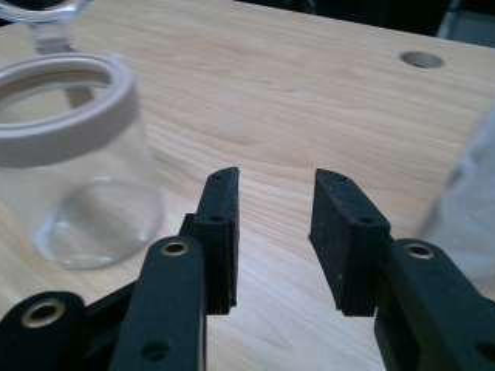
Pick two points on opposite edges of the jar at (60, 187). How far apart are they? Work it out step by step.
Actual size ~ 11.2 cm
Edges: (29, 61), (80, 267)
Apparent size = sqrt((80 - 29)**2 + (267 - 61)**2) = 212 px
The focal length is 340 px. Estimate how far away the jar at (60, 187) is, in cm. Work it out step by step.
Distance = focal length * actual size / apparent size = 340 * 11.2 / 212 = 18.0 cm
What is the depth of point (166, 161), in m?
0.259
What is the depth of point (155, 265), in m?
0.067
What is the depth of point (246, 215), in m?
0.218
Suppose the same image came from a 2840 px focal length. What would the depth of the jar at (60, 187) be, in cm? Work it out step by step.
Distance = focal length * actual size / apparent size = 2840 * 11.2 / 212 = 150.0 cm
